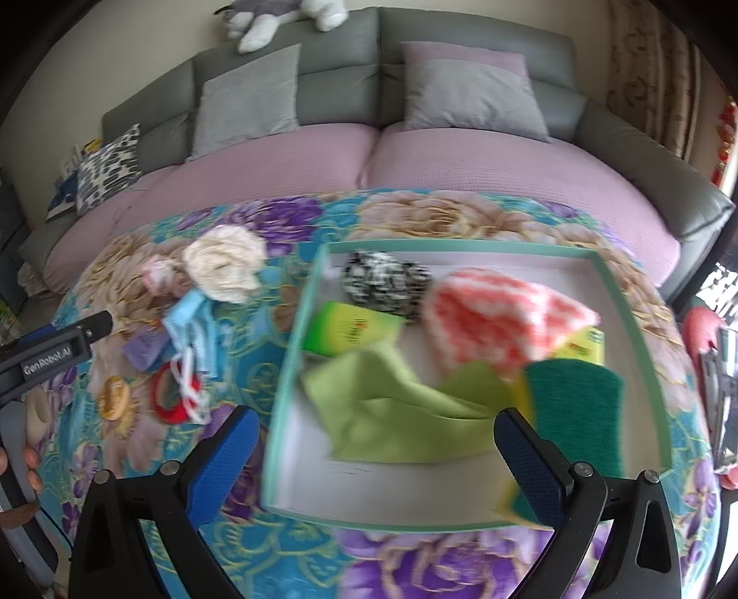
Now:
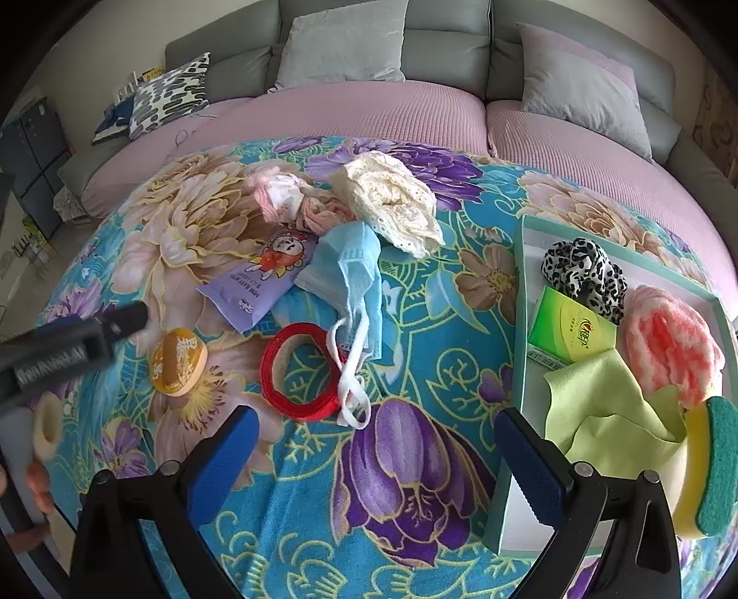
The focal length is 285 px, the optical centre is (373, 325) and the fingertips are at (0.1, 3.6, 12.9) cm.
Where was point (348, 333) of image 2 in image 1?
[182, 363]
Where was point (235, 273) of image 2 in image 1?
[141, 334]
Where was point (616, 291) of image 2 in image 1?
[403, 285]
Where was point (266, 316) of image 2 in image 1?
[157, 360]
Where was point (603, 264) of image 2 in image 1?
[375, 266]
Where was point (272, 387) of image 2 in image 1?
[157, 404]
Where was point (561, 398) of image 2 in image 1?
[320, 389]
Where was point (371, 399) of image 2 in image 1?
[211, 405]
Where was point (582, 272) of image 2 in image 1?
[358, 279]
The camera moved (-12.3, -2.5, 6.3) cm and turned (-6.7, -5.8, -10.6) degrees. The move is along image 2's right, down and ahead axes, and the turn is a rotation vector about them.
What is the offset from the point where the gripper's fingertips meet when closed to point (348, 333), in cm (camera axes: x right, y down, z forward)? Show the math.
Same point in image 1: (182, 363)
Lens distortion: too large to triangulate
Estimated depth ≈ 14.1 cm
Right of the camera = (x - centre x) · depth / focal length = (348 - 373) · 14.1 / 285 = -1.2 cm
Down from the camera = (y - centre y) · depth / focal length = (333 - 325) · 14.1 / 285 = 0.4 cm
From the fingertips = (right, down, depth) - fingertips = (-1.2, 0.4, 14.1) - (0.1, 3.6, 12.9) = (-1.3, -3.2, 1.2) cm
Between the fingers? no
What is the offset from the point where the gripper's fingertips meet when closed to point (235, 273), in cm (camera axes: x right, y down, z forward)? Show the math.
Same point in image 1: (141, 334)
Lens distortion: too large to triangulate
Estimated depth ≈ 19.4 cm
Right of the camera ≈ -10.4 cm
Down from the camera ≈ -4.0 cm
From the fingertips = (right, down, depth) - fingertips = (-10.4, -4.0, 19.4) - (0.1, 3.6, 12.9) = (-10.5, -7.6, 6.5) cm
Between the fingers? no
